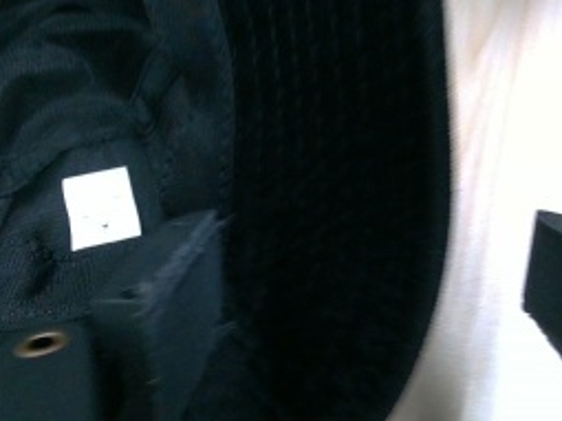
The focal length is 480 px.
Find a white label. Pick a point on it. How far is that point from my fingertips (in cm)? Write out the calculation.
Where the fingertips would meet: at (376, 239), depth ≈ 11.2 cm
White label: at (102, 210), depth ≈ 16.0 cm
Forward = object depth − fingertip depth = 16.0 − 11.2 = 4.8 cm
Right of the fingertips ≈ -8.8 cm
Down from the fingertips ≈ -0.7 cm
Straight-line distance = √(forward² + right² + down²) = √(4.8² + (-8.8)² + (-0.7)²) = 10.0 cm
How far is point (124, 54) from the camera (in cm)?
17.9
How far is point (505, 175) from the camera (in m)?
0.17
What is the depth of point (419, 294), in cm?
9.2
